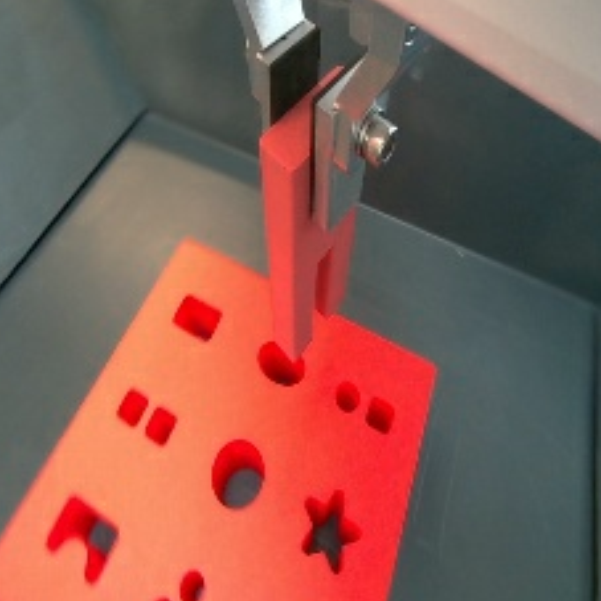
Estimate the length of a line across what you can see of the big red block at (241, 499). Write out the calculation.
True size ≈ 22.8 cm
Opposite edges: (76, 415), (390, 575)
Size in the image = √((390 − 76)² + (575 − 415)²) = 352 px
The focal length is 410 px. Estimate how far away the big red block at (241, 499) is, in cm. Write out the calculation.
Distance from the camera = focal length × true size / size in the image = 410 × 22.8 / 352 = 26.6 cm
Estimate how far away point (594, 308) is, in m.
0.393
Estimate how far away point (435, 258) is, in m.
0.422
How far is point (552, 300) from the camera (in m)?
0.398
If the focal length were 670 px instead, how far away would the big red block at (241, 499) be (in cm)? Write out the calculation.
Distance from the camera = focal length × true size / size in the image = 670 × 22.8 / 352 = 43.4 cm
